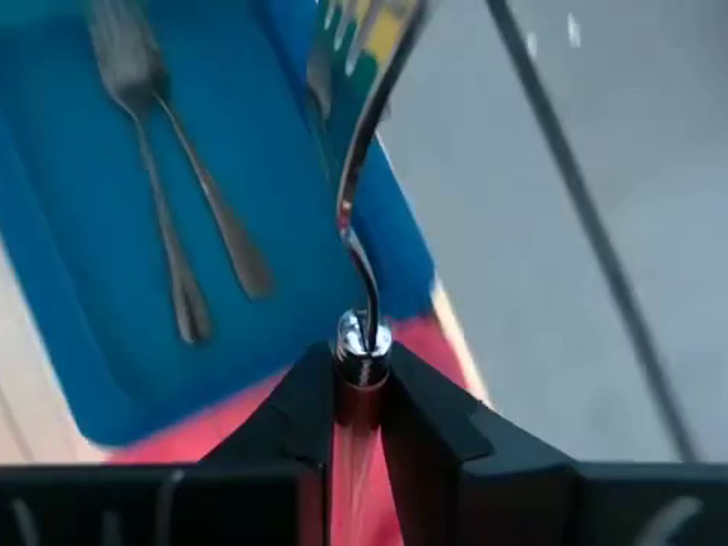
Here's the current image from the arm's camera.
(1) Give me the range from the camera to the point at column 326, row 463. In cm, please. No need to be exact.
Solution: Roughly 7 centimetres
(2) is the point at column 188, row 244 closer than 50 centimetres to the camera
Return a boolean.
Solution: True
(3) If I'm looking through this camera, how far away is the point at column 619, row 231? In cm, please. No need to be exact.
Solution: Roughly 153 centimetres
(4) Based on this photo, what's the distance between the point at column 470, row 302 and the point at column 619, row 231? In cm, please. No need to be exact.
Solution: Roughly 55 centimetres
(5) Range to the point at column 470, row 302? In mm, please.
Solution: Roughly 1332 millimetres
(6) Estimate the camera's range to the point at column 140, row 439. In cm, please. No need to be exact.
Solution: Roughly 20 centimetres
